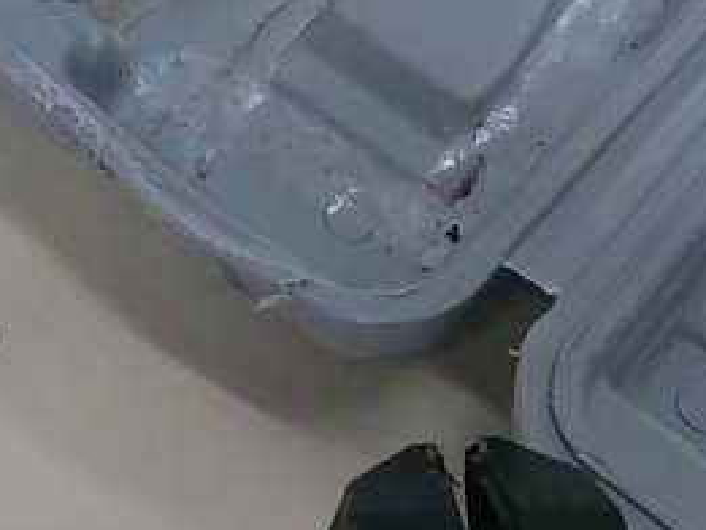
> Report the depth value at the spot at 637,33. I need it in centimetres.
16.8
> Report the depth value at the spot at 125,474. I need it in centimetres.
14.8
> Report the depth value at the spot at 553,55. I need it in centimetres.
16.7
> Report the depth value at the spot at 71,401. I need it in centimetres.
15.4
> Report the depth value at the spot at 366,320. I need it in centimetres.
13.1
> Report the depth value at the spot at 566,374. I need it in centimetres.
12.2
